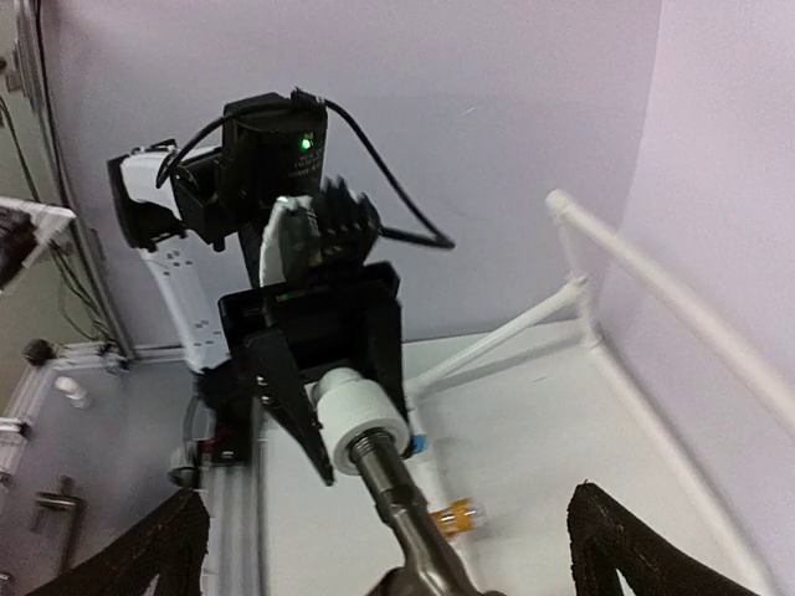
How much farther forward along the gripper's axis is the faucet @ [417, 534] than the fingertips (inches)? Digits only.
1.0
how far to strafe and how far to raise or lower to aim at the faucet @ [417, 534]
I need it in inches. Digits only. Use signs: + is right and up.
(+0.3, -2.0)
